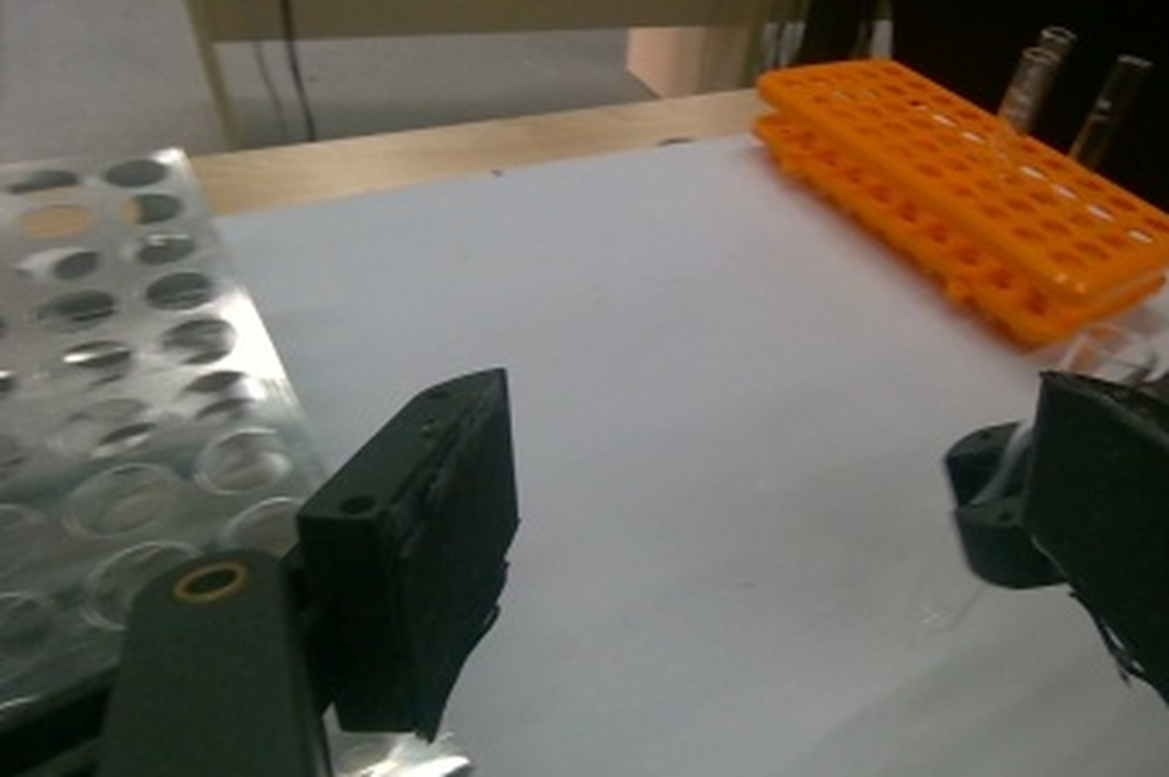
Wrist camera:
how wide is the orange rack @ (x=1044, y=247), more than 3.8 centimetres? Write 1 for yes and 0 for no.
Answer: 1
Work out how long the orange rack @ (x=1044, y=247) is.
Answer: approximately 24.4 centimetres
